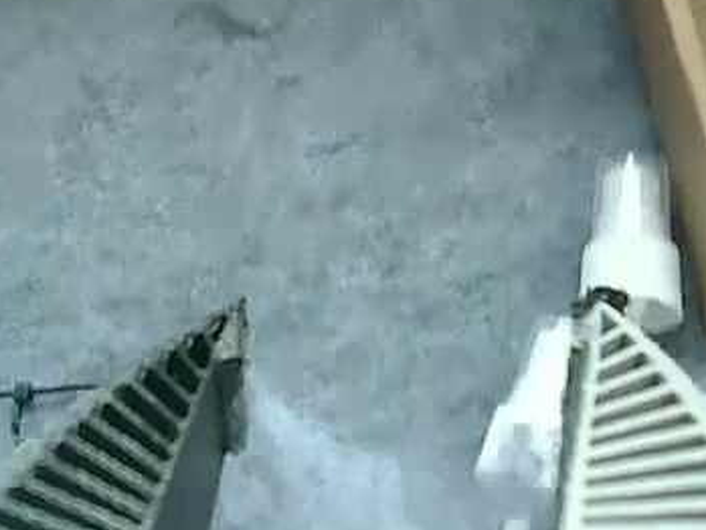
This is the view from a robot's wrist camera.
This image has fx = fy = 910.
**From where this photo was taken, how far away is point (668, 225)?**
22.7 cm

**From where this photo was taken, how far away is point (630, 189)?**
23.0 cm

**From where this photo was taken, how far away is point (599, 146)?**
25.6 cm

**From where this photo was taken, how far away is point (140, 348)?**
24.5 cm

**From where this photo was taken, how far away is point (92, 7)?**
30.5 cm

